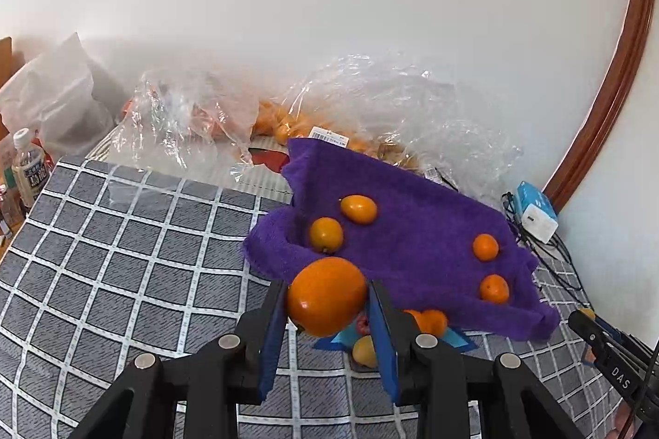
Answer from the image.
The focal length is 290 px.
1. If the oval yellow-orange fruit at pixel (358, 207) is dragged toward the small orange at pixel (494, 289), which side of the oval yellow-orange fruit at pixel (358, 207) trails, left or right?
left
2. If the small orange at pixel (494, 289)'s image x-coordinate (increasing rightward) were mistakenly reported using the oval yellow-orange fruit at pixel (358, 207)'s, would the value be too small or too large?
too small
